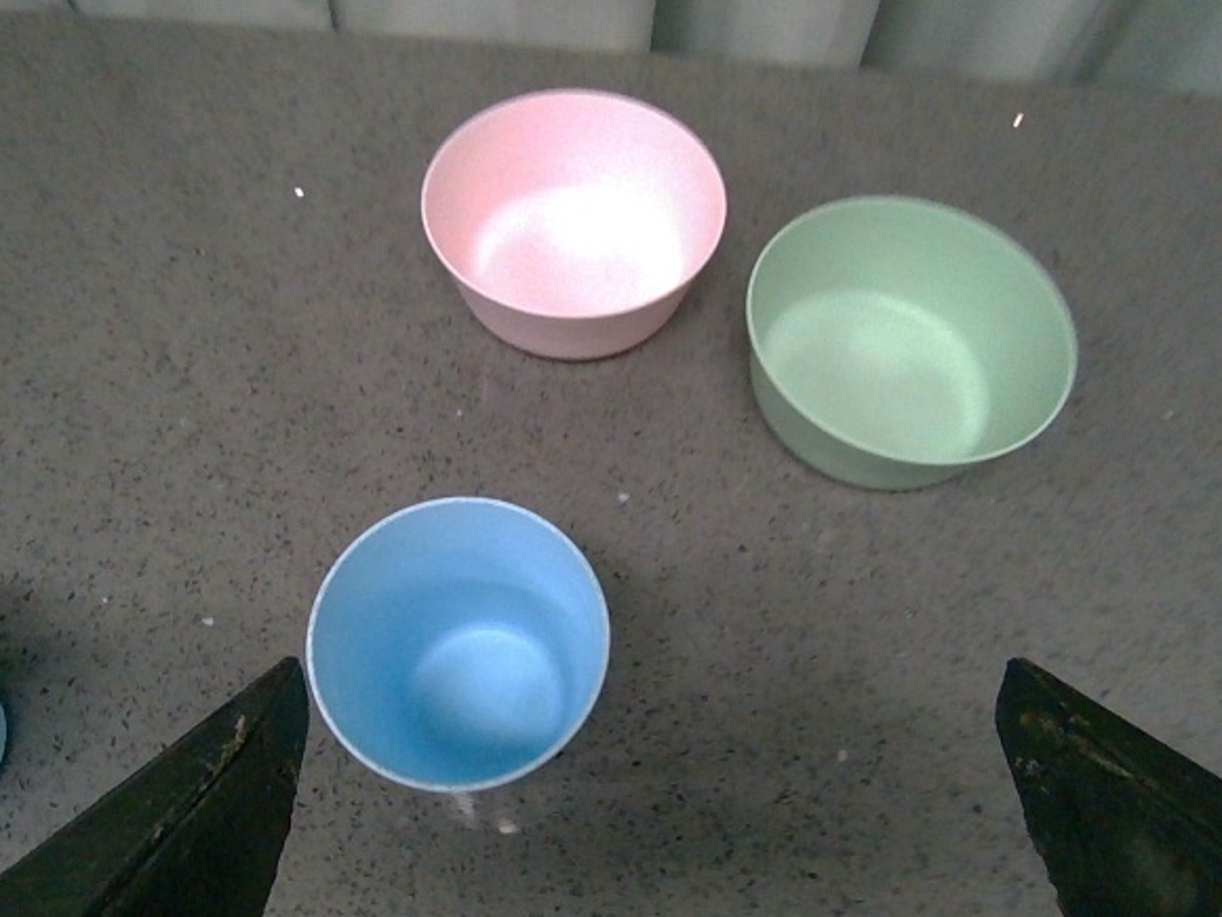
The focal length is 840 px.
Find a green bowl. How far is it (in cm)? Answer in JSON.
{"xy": [915, 340], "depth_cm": 34.9}
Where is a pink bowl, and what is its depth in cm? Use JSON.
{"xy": [574, 207], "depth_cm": 38.0}
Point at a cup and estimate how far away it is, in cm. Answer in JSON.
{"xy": [456, 641], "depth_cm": 29.1}
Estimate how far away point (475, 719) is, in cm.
27.9
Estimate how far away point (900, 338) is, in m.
0.350
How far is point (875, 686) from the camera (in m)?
0.289
